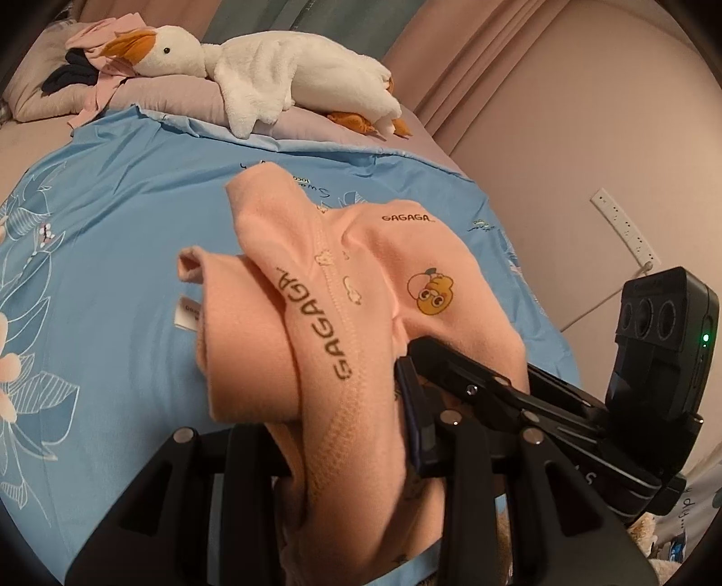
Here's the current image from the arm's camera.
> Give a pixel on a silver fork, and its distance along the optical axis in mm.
No silver fork in view, so I can't say.
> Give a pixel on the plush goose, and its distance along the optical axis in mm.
(289, 76), 427 mm
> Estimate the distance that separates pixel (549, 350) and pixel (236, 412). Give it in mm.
702 mm
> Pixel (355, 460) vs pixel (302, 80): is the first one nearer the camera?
yes
